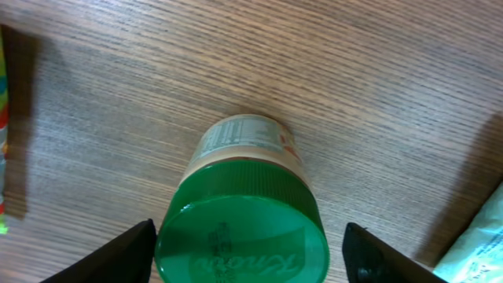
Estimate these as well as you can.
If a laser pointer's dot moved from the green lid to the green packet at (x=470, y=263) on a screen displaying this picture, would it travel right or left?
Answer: right
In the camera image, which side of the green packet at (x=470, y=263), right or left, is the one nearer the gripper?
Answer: left
